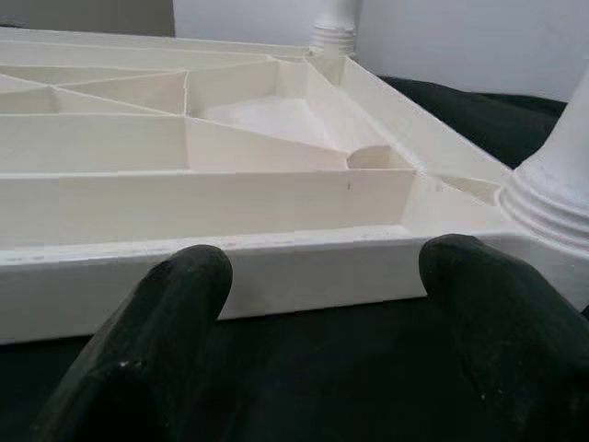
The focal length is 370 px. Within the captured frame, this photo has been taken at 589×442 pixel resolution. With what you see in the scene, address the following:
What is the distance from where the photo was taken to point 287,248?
11.4 cm

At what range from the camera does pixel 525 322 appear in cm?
6.4

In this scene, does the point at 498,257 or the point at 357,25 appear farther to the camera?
the point at 357,25

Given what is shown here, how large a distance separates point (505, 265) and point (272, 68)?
0.295 meters

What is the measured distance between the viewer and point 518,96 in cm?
40.1

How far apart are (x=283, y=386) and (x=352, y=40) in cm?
40.4

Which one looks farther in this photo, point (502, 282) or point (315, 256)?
point (315, 256)

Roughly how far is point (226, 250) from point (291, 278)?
2.6 cm

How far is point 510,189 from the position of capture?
0.133m

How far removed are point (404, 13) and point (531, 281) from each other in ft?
1.337

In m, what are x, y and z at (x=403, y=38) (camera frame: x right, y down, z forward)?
(0.119, -0.195, 0.409)

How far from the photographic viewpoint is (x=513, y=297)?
6.8 cm

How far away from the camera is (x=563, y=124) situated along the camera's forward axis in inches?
4.74

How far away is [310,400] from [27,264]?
84 mm

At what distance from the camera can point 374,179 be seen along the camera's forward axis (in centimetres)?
16.1

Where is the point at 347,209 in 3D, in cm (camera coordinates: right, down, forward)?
(2.3, -0.3, 16.3)

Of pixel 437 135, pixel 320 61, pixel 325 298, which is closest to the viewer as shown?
pixel 325 298

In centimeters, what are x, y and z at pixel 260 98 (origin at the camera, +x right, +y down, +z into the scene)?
(-3.0, -10.3, 32.9)

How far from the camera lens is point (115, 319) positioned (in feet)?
0.207

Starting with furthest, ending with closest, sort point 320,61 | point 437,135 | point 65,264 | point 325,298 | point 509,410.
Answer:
point 320,61, point 437,135, point 325,298, point 65,264, point 509,410

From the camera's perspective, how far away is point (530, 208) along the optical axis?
126mm

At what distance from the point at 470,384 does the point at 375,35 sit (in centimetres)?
39.9

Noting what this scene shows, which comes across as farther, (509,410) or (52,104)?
(52,104)
